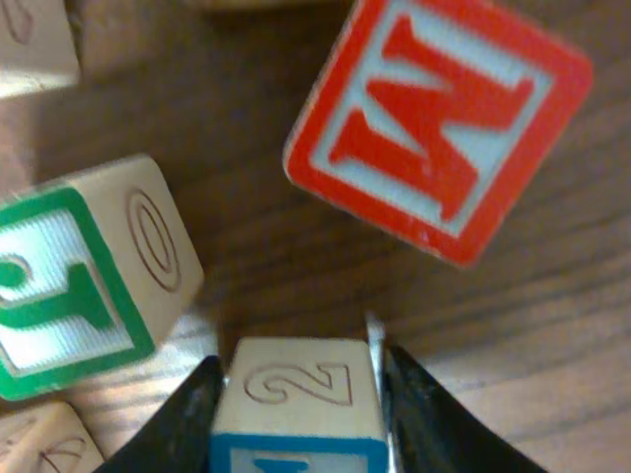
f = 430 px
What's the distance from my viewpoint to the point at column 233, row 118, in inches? 3.3 inches.
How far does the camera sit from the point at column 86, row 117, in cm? 8.4 centimeters.
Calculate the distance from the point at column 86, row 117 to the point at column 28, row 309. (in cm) 4.1 centimeters.
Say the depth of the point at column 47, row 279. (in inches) 2.4 inches.
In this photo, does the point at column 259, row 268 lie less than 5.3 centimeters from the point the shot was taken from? No.
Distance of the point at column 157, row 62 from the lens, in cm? 8.1 centimeters.
